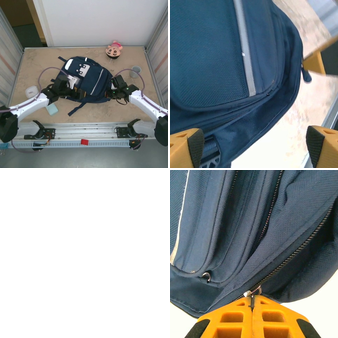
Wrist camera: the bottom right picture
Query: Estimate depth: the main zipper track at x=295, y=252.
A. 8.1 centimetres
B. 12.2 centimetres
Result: A. 8.1 centimetres
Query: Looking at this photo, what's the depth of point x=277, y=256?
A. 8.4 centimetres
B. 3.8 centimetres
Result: A. 8.4 centimetres
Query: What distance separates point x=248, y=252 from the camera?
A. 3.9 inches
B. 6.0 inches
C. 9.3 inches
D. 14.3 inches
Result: A. 3.9 inches
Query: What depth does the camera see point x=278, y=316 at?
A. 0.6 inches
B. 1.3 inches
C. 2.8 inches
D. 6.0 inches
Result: C. 2.8 inches
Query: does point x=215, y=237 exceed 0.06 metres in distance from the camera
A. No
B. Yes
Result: B. Yes
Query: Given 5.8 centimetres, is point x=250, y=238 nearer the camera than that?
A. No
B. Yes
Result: A. No
